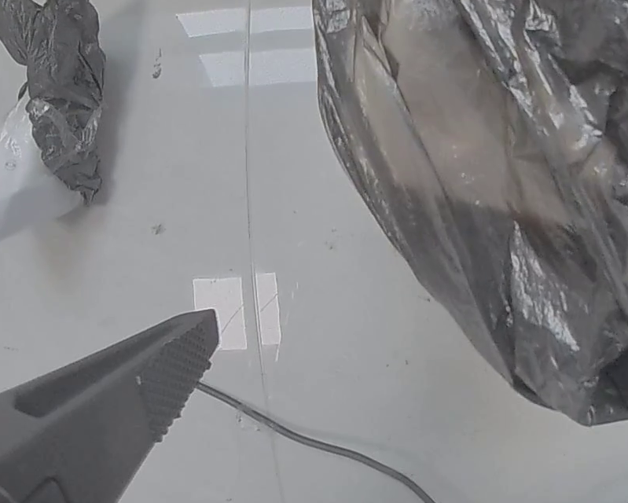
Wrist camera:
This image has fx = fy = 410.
From the camera, how far is point [386, 490]? Use cm. 32.0cm
Distance between point [126, 71] and point [386, 490] please
Use cm. 40.4cm
How far from point [106, 282] is point [222, 281]? Use cm. 9.6cm
how far between point [362, 279] and point [530, 482]
Use cm. 23.3cm
How far from the camera would you say point [126, 71] is? Use cm. 32.2cm
How far off is point [362, 279] from whoever took this picture? Use cm. 31.8cm
Can you tell how far point [222, 281] is from the camera? Use cm. 32.2cm
Estimate the camera's range to point [251, 447]. Use cm. 32.3cm
